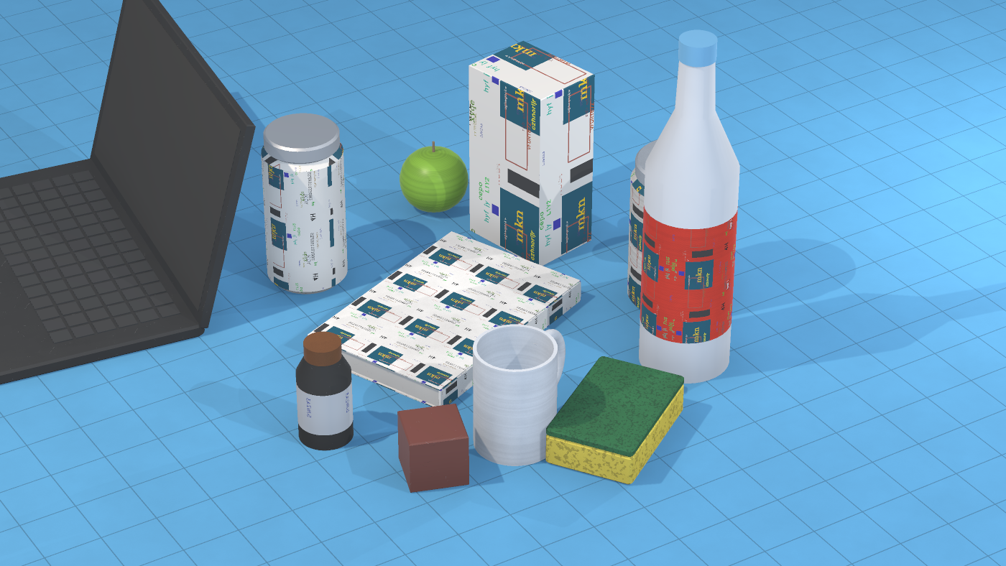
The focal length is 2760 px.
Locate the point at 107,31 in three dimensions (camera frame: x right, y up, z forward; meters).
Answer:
(-0.403, 0.256, 2.805)

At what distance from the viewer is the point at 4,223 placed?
97.12 inches

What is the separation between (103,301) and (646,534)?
545mm

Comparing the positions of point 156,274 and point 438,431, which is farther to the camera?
point 156,274

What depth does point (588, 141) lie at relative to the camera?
2406 mm

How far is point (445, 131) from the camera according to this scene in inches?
103.65

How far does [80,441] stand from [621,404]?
0.435 meters

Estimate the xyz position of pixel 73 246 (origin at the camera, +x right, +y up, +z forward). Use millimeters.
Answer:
(-379, 33, 2434)

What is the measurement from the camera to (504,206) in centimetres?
243.0

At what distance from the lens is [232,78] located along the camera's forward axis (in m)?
2.722

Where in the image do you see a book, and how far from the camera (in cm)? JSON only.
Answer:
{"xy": [445, 316], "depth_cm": 232.6}

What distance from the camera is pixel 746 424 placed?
2230 millimetres

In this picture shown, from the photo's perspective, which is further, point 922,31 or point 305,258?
point 922,31

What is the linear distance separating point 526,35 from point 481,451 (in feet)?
2.364

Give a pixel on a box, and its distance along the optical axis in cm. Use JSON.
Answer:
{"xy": [531, 152], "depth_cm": 237.3}

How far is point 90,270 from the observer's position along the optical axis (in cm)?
240.1

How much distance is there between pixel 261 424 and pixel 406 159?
365mm

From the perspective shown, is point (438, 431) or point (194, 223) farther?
point (194, 223)

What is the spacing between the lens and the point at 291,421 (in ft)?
7.325
